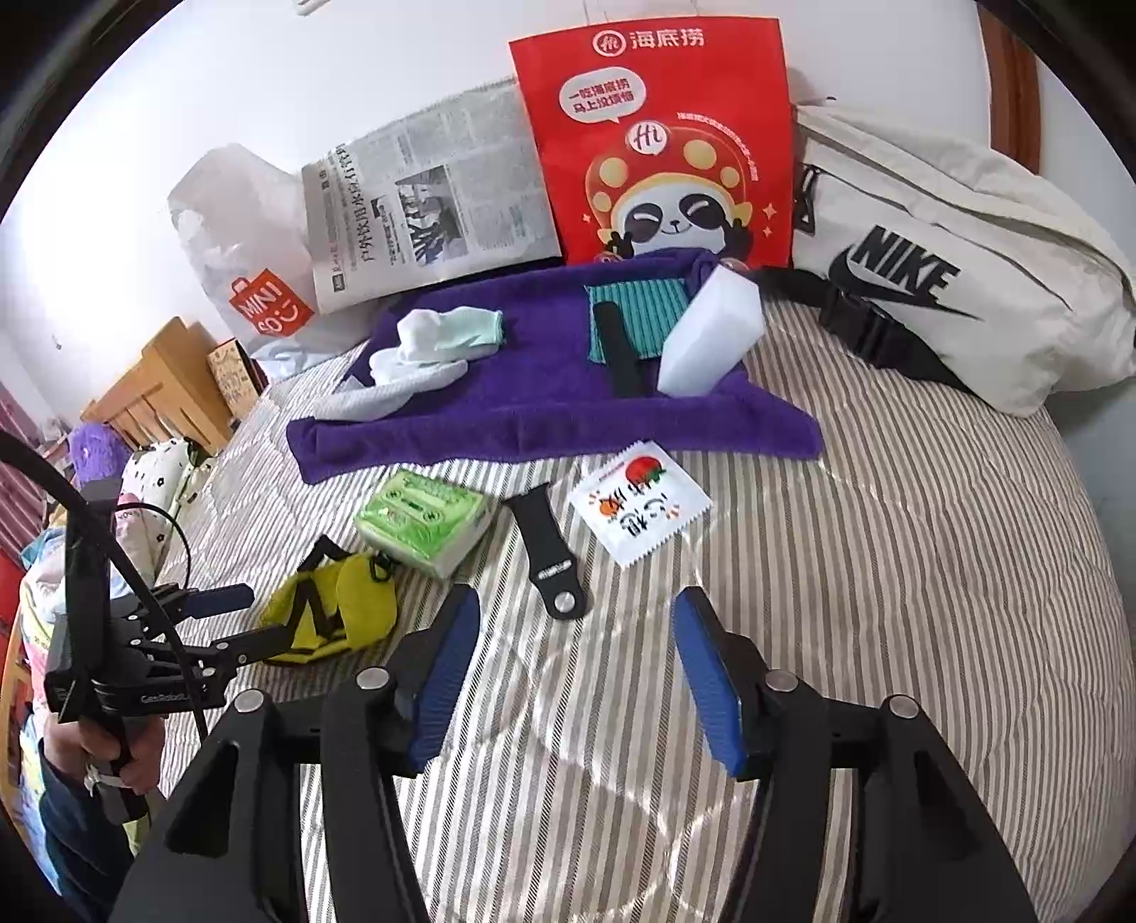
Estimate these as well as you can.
true width of the white card - 0.06 m
the black strap seen at (858, 321) camera depth - 0.28 m
larger camera distance the teal cloth seen at (652, 306) or the white card - the teal cloth
